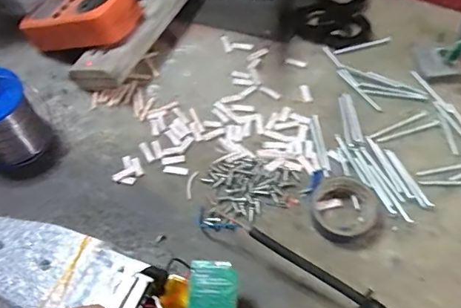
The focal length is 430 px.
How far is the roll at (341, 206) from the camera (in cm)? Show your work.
Opposite edges: (309, 210), (380, 210)
Actual span ≈ 5.9 cm
Span in pixels = 380 - 309 = 71 px
Distance = focal length × actual span / span in pixels = 430 × 5.9 / 71 = 35.7 cm
